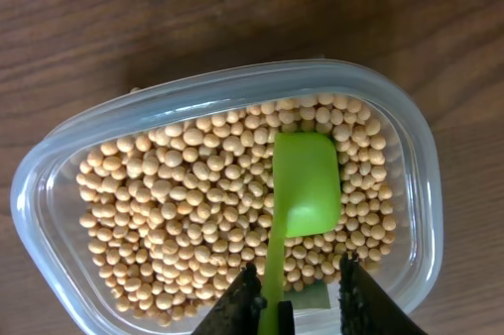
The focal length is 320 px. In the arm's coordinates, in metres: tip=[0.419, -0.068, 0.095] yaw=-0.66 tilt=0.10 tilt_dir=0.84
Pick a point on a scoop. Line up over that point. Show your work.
Scoop: at (307, 189)
Where the gripper would land: (288, 294)
Offset right in the image ≈ 0.007 m
Offset up in the image ≈ 0.018 m
Image right, in the arm's axes = (cos(yaw), sin(yaw)) = (cos(-0.66), sin(-0.66)) = (0.790, -0.613)
Image up, in the arm's axes = (-sin(yaw), cos(yaw)) = (0.613, 0.790)
Move = offset right · image right + offset up · image up = 0.007 · (0.790, -0.613) + 0.018 · (0.613, 0.790) = (0.017, 0.010) m
Goal = tip + move = (0.419, -0.068) + (0.017, 0.010) = (0.436, -0.058) m
Length of the move = √(0.017² + 0.010²) = 0.01972 m
Lined up before moving (within 0.02 m)? 0.01972 < 0.02, so yes
